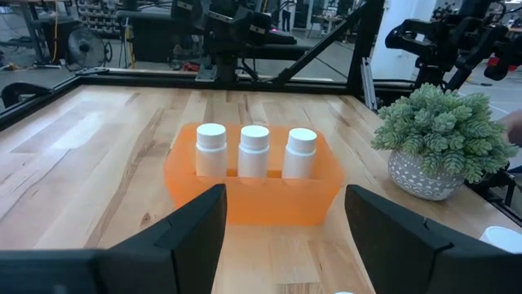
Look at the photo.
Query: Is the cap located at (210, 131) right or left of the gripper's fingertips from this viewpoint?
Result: left
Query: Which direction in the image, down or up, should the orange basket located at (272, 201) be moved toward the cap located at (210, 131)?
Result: up
